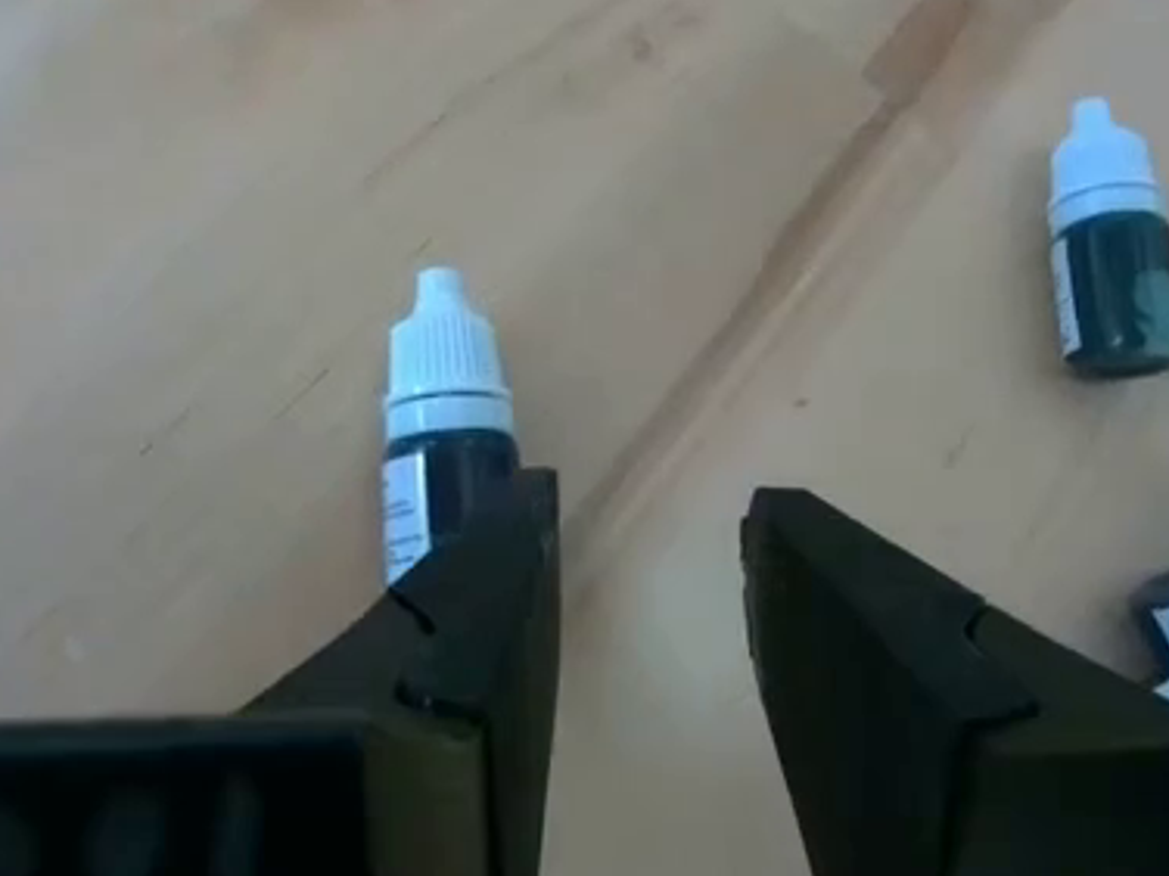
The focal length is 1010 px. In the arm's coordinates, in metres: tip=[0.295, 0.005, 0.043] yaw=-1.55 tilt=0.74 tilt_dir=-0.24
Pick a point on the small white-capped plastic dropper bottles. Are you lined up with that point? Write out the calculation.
Small white-capped plastic dropper bottles: at (1114, 250)
Spot straight below the gripper: (577, 573)
Offset right in the picture ≈ 0.084 m
Offset up in the picture ≈ 0.050 m
Picture right, in the arm's axes = (cos(yaw), sin(yaw)) = (cos(-1.55), sin(-1.55)) = (0.021, -1.000)
Picture up, in the arm's axes = (-sin(yaw), cos(yaw)) = (1.000, 0.021)
Move = offset right × picture right + offset up × picture up = 0.084 × (0.021, -1.000) + 0.050 × (1.000, 0.021) = (0.052, -0.083) m
Target = tip + move = (0.295, 0.005) + (0.052, -0.083) = (0.347, -0.078) m
Length of the move = √(0.052² + (-0.083)²) = 0.098 m
Lined up (within 0.02 m)? 0.098 ≥ 0.02, so no
